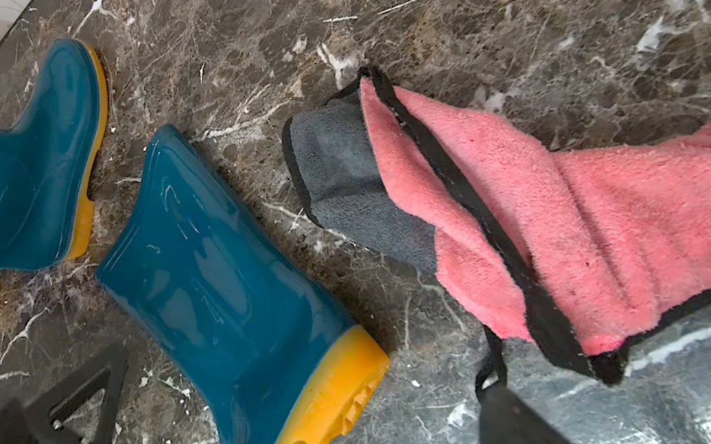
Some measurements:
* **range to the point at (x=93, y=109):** 18 inches.
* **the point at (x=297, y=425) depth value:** 13 inches.
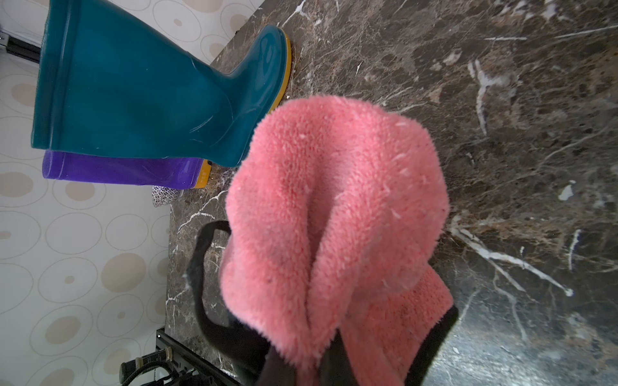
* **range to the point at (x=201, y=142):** 13 inches.
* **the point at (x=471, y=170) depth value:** 8 inches.
